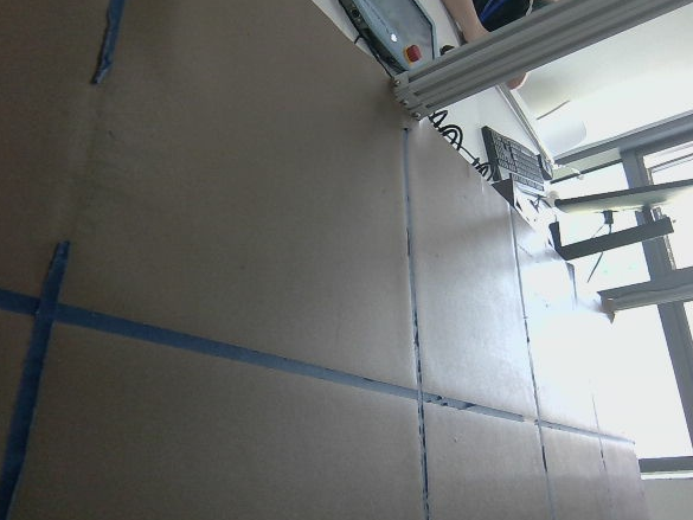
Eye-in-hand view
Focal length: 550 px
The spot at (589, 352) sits 1275 mm from the camera.
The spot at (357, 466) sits 469 mm from the camera.
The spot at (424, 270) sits 668 mm from the camera.
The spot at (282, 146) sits 493 mm from the camera.
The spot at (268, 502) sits 380 mm from the camera.
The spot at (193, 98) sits 416 mm from the camera.
